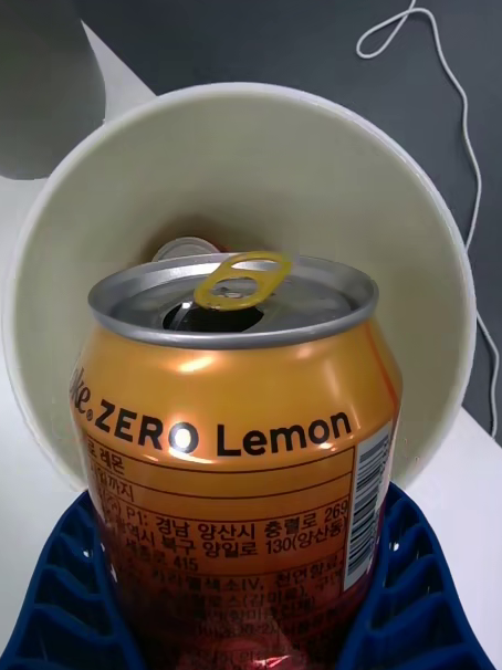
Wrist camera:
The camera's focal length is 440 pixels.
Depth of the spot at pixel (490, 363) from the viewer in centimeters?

115.5 centimeters

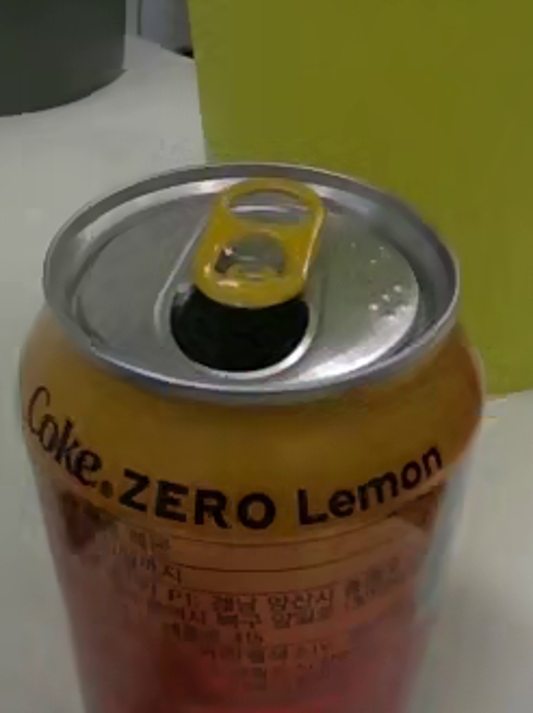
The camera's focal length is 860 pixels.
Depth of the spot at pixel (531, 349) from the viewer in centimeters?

27.5 centimeters

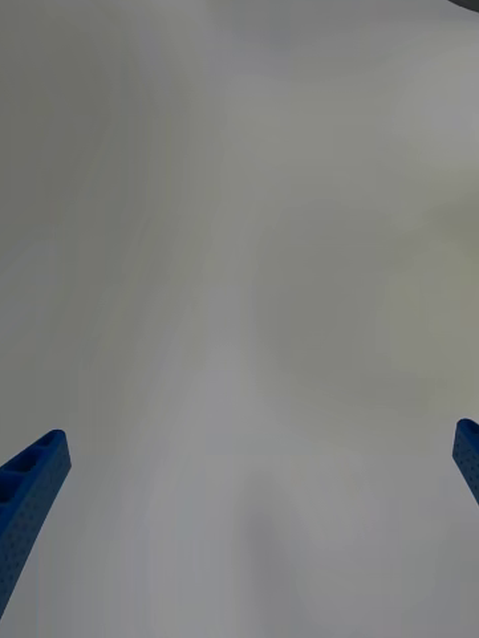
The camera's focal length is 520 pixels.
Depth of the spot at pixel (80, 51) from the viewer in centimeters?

41.3 centimeters

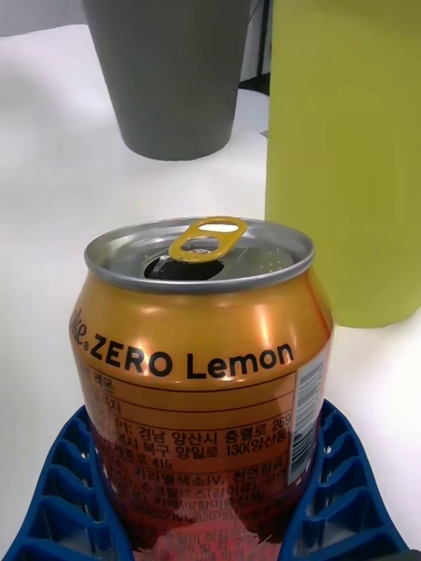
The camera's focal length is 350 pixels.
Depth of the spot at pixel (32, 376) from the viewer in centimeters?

26.8 centimeters

